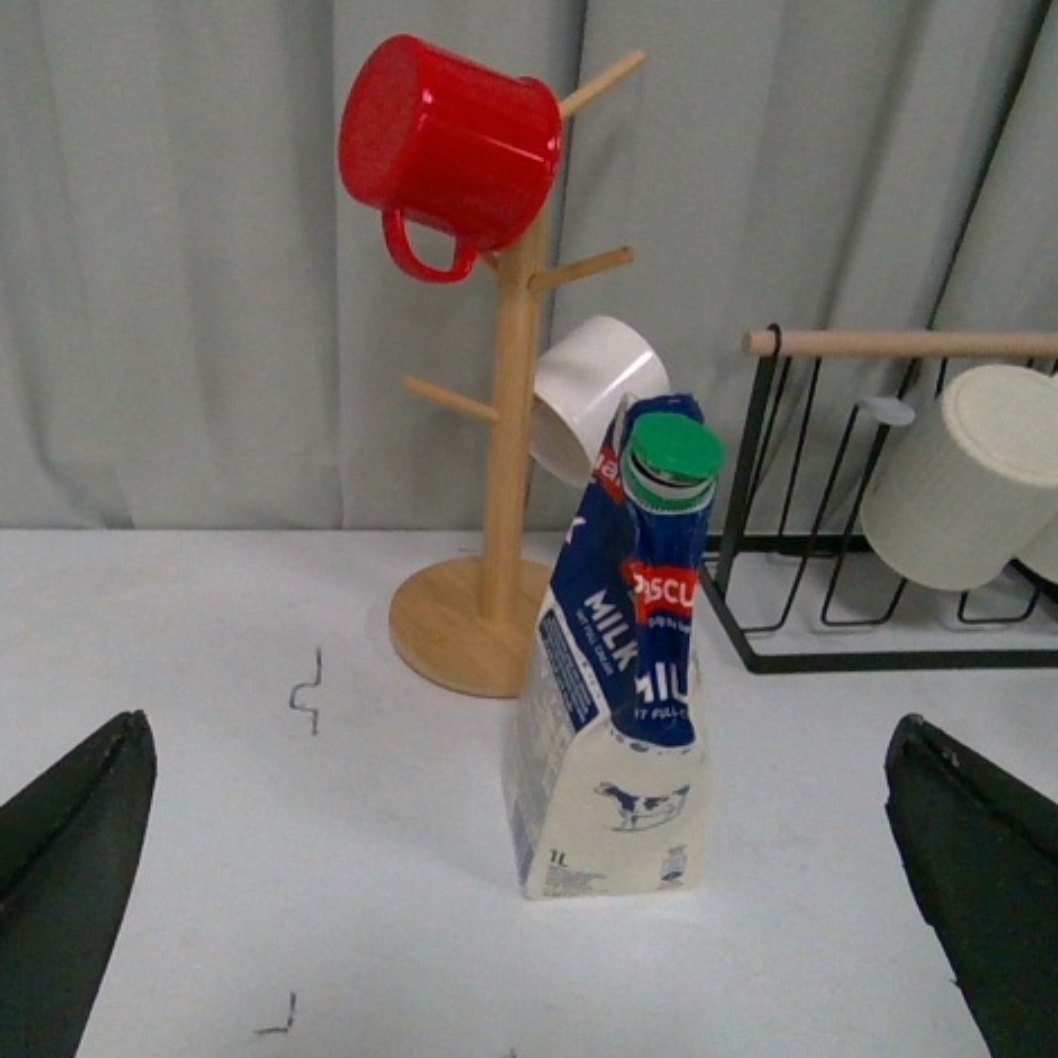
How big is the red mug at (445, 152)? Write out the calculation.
True span ≈ 8.5 cm
Edges: (404, 270), (477, 63)
Apparent span = √((477 - 404)² + (270 - 63)²) = 219 px
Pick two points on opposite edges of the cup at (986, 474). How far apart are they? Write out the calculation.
True span ≈ 7.9 cm
Edges: (924, 412), (1041, 529)
Apparent span = √((1041 - 924)² + (529 - 412)²) = 165 px
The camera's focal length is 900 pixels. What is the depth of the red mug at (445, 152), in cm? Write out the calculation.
Distance = focal length × true span / apparent span = 900 × 8.5 / 219 = 34.9 cm
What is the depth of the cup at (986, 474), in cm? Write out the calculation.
Distance = focal length × true span / apparent span = 900 × 7.9 / 165 = 43.1 cm
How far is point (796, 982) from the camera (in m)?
0.346
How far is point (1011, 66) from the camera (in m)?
0.458
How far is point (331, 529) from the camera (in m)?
0.633
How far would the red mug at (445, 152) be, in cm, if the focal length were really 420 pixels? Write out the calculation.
Distance = focal length × true span / apparent span = 420 × 8.5 / 219 = 16.3 cm
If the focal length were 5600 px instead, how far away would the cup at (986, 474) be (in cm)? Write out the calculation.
Distance = focal length × true span / apparent span = 5600 × 7.9 / 165 = 268.1 cm
